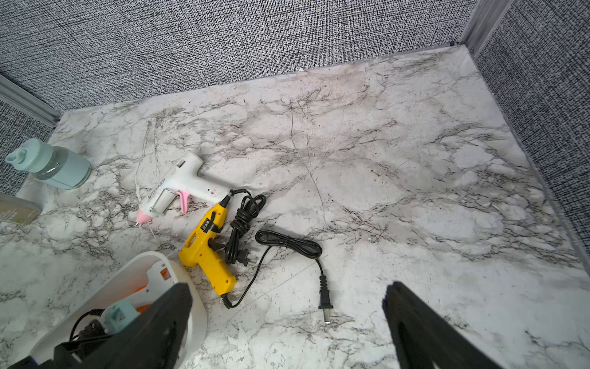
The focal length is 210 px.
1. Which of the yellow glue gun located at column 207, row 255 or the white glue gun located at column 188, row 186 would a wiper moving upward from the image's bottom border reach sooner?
The yellow glue gun
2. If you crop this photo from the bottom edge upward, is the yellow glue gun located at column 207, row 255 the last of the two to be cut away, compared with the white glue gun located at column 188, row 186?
No
